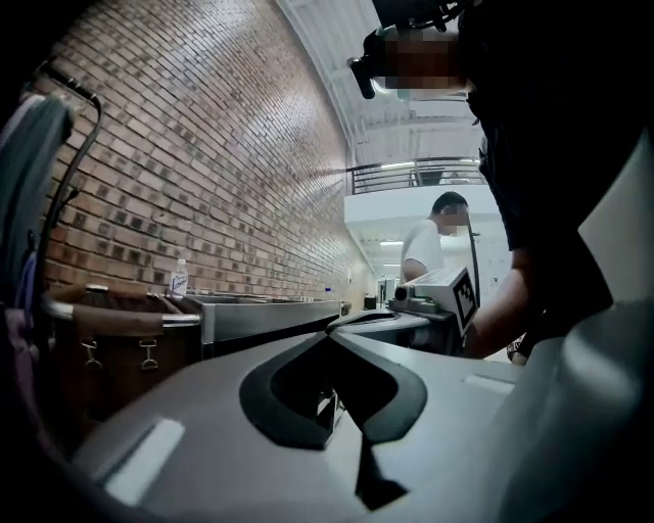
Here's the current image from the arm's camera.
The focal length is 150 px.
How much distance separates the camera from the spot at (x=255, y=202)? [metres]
0.952 m.
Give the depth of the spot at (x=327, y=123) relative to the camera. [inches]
92.7 in.
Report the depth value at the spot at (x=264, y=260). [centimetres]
102.5 cm.
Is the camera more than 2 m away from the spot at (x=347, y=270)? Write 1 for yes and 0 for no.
1
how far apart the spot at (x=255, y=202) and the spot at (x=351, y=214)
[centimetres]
227.9 cm.
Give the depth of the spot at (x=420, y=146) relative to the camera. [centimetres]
375.0 cm.
